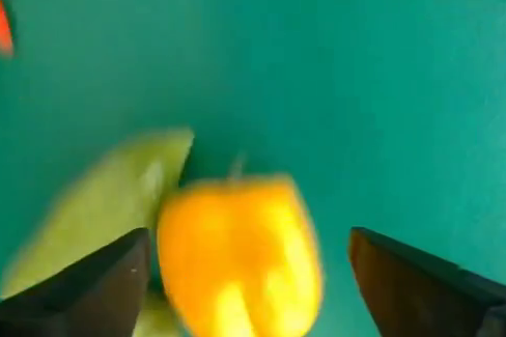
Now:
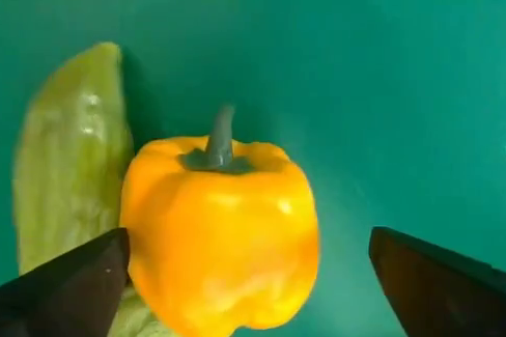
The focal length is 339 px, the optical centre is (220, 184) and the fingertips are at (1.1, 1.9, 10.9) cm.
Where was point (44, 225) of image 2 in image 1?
[68, 250]
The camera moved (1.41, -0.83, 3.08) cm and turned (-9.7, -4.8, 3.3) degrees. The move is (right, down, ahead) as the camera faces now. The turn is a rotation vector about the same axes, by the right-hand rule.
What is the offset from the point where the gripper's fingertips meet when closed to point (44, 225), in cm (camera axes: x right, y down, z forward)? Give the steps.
Match in image 1: (68, 250)
Lens distortion: small
With the camera's turn undone = (68, 250) rotated by (9.7, 4.8, -3.3) degrees = (106, 198)
Shift in x = 106 - 44 = 62 px
Pixels from centre = 106 - 220 = -114 px
Depth = (focal length * move right - pixels from centre * move ahead) / shift = (339 * 1.41 - (-114) * 3.08) / 62 = (477.99 - (-351.12)) / 62 = 829.11 / 62 = 13.4 cm
Right of the camera = (x - centre x) * depth / focal length = (44 - 220) * 13.4 / 339 = -7.0 cm
Down from the camera = (y - centre y) * depth / focal length = (225 - 184) * 13.4 / 339 = 1.6 cm
Offset = (right, down, depth) - fingertips = (-7.0, 1.6, 13.4) - (1.1, 1.9, 10.9) = (-8.1, -0.3, 2.5) cm
If I closed now, would that point be between the fingertips? no
